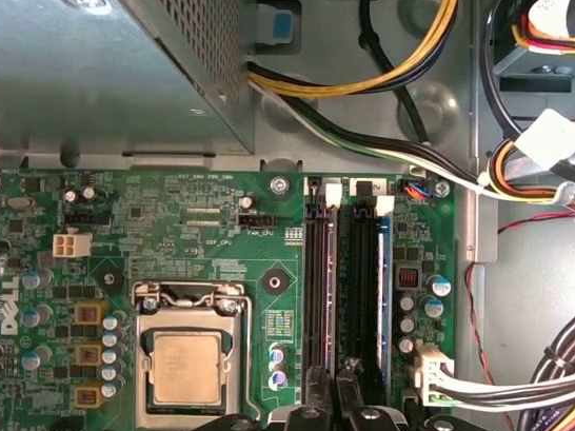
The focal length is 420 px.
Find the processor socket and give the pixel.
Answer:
(185, 369)

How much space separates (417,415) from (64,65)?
17.3 centimetres

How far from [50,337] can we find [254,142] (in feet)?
0.426

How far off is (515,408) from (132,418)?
0.523ft

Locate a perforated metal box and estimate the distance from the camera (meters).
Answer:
(97, 59), 0.085 meters

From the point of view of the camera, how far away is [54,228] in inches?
7.64

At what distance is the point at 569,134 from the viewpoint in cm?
10.7

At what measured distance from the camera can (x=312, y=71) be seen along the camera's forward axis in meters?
0.200

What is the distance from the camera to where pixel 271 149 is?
0.656 feet

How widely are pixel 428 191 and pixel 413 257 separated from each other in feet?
0.099

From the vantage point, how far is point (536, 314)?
196mm

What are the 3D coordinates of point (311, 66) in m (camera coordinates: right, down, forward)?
(0.011, -0.071, 0.200)

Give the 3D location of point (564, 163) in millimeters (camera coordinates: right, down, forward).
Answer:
(82, -15, 119)

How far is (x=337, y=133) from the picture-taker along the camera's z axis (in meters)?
0.180

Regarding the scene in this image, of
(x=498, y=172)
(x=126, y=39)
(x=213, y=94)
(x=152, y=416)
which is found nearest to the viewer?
(x=126, y=39)

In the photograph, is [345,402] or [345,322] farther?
[345,322]

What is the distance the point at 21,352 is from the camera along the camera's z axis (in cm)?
19.3

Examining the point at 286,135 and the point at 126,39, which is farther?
the point at 286,135

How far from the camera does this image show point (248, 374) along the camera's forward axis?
18.4cm
